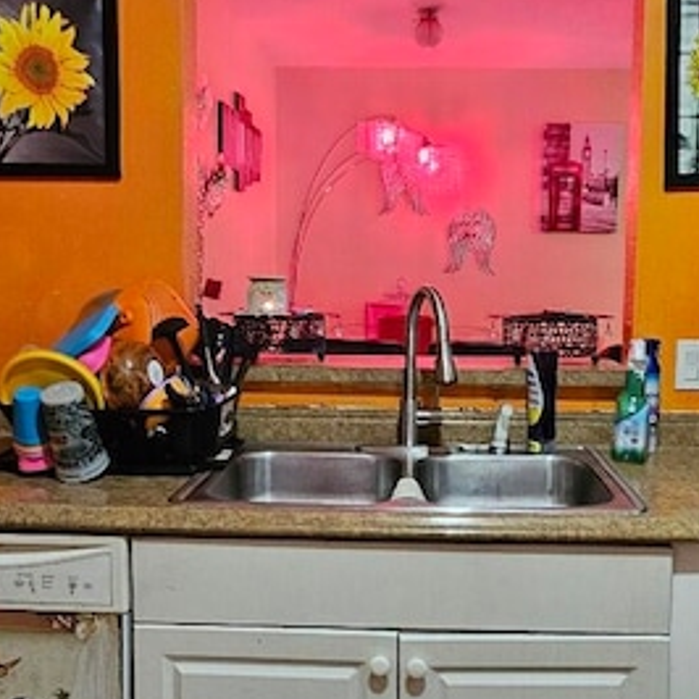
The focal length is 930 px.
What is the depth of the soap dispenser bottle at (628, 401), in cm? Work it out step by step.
Edges: (631, 341), (630, 464)
True span ≈ 24.4 cm
Span in the image = sqrt((631 - 630)^2 + (464 - 341)^2) = 123 px
Depth = focal length * true span / span in the image = 930 * 24.4 / 123 = 184.5 cm
